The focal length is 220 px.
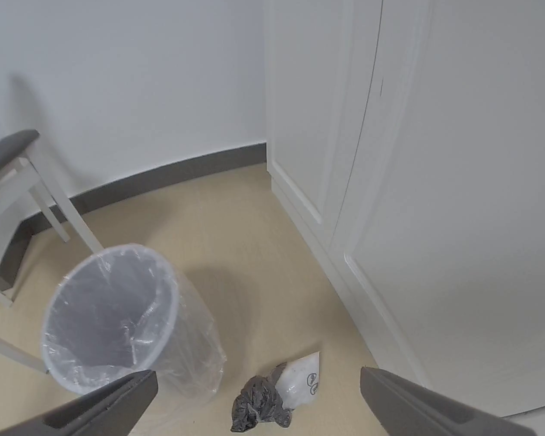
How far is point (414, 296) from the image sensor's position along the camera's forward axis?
0.886 ft

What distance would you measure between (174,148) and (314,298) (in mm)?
716

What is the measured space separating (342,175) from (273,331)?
351 millimetres

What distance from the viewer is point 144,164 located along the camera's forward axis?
0.781 metres

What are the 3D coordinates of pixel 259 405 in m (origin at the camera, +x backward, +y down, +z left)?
(-0.252, 0.268, 0.014)

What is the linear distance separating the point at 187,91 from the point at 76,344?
773mm

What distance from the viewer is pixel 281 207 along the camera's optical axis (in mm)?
769

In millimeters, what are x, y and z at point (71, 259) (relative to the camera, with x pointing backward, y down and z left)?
(-583, 113, 689)

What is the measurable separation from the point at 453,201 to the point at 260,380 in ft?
1.178

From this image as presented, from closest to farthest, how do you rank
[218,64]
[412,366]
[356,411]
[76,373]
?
[76,373] → [412,366] → [356,411] → [218,64]

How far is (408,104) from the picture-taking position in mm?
228

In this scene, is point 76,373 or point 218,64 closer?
point 76,373

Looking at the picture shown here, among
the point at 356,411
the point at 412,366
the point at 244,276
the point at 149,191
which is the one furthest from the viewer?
the point at 149,191

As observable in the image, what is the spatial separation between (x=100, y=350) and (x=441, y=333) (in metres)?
0.519

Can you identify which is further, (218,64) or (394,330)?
(218,64)

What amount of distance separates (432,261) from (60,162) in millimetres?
1067

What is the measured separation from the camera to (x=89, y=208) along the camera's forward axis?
2.481 ft

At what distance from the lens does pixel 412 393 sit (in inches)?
2.19

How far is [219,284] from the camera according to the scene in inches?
21.22

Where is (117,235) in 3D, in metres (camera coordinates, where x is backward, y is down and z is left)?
(-0.664, 0.044, 0.531)

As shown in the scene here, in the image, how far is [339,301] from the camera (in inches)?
19.97

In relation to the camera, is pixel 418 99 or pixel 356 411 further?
pixel 356 411

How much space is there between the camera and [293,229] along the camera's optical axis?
2.257 ft
